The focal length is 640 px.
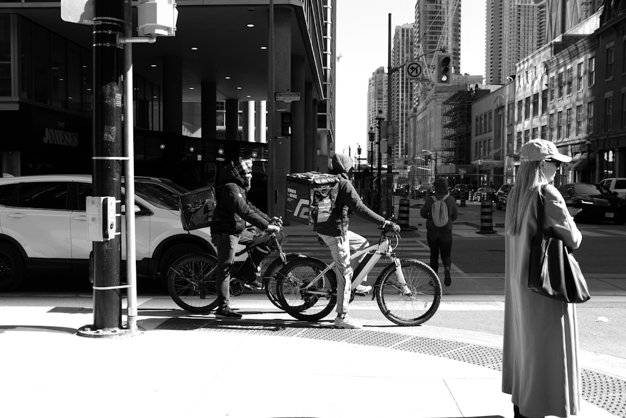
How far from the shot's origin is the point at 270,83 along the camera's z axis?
21062 mm

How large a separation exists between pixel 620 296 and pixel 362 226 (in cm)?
1402

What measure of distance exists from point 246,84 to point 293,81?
10.4 m

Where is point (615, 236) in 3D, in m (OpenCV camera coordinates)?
(9.26, 0.84, 19.47)

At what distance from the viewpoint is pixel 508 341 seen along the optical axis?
4.18 m

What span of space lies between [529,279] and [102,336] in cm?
432

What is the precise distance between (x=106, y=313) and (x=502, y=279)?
7.12 m

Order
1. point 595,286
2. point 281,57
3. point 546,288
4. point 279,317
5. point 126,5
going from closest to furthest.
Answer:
1. point 546,288
2. point 126,5
3. point 279,317
4. point 595,286
5. point 281,57

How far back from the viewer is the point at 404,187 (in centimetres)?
5756

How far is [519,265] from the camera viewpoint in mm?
3879

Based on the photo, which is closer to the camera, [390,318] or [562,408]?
[562,408]

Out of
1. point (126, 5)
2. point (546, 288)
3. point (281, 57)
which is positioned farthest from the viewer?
point (281, 57)

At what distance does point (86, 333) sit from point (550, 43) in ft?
202

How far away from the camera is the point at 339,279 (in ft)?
23.3

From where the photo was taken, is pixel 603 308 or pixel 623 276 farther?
pixel 623 276

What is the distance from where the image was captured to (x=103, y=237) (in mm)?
6160

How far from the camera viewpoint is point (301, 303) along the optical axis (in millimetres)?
7445

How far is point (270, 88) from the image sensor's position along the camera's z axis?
69.3 feet

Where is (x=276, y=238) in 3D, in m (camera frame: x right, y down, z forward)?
(-0.44, 0.35, 7.62)

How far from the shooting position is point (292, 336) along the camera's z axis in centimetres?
669

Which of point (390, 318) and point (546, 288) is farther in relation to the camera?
point (390, 318)

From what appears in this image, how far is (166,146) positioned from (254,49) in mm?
6195

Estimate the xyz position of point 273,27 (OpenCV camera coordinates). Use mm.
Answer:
(-1378, -6374, 22375)
